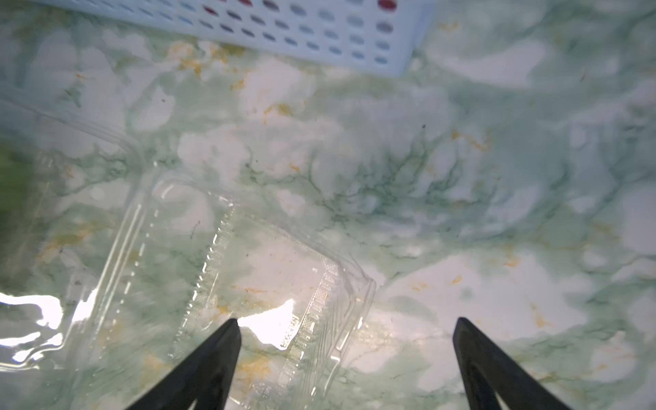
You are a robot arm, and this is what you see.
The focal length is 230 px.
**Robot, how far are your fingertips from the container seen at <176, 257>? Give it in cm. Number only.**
15.8

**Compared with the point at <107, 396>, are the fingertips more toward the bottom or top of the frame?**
top

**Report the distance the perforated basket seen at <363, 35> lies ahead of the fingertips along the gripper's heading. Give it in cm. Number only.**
8.5

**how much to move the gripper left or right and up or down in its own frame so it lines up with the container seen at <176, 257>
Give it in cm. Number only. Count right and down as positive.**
(-13.2, 3.1)

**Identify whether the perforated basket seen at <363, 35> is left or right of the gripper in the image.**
right

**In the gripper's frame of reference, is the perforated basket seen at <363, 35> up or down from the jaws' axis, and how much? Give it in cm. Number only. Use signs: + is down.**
-10.7

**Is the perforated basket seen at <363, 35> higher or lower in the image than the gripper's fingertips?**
higher

